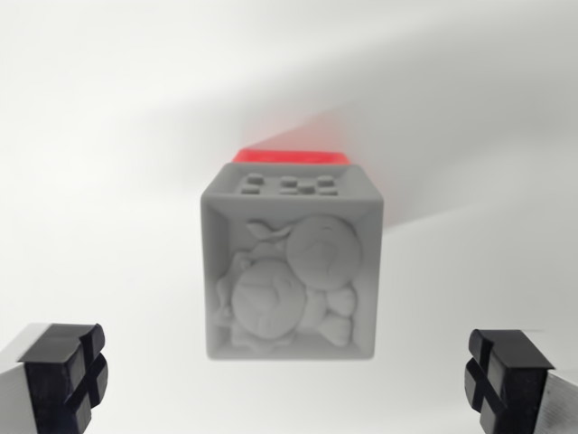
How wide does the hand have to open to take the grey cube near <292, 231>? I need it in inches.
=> roughly 2.1 inches
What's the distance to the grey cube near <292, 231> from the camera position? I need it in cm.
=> roughly 13.5 centimeters
